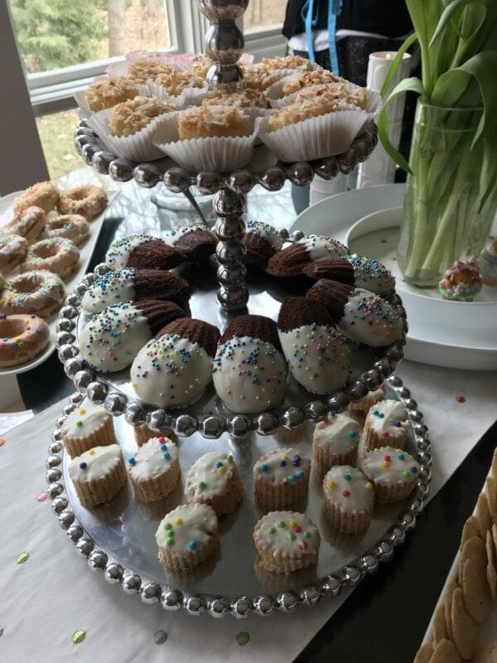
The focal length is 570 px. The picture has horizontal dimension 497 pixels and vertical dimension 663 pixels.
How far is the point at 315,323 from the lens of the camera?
0.57m

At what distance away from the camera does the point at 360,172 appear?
1228 millimetres

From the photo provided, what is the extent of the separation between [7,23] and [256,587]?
1527 mm

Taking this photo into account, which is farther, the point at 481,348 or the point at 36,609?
the point at 481,348

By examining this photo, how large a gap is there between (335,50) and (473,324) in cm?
123

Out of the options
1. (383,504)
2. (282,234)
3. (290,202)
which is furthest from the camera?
(290,202)

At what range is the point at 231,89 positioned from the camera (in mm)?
575

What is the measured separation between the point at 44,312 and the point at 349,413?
56 centimetres

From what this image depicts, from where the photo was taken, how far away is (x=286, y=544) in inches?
23.6

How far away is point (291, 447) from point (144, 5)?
1.84 meters

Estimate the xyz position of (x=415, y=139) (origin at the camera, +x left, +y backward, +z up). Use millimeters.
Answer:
(-257, -877, 296)

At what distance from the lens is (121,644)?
1.86 feet

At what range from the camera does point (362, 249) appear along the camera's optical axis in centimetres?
102

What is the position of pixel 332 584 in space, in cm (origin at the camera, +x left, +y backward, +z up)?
(-9, -59, -26)

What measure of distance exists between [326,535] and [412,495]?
0.12m

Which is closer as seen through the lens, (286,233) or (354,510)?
(354,510)

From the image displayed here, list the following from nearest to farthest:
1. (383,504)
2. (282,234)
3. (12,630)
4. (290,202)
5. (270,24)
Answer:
(12,630)
(383,504)
(282,234)
(290,202)
(270,24)

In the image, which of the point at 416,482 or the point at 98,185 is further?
the point at 98,185

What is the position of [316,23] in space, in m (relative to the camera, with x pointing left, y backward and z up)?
(-0.21, -1.76, 0.95)

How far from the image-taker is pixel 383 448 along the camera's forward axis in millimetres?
710

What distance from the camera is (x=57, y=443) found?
0.76m

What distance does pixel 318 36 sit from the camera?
1.78 metres

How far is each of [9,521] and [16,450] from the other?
11cm
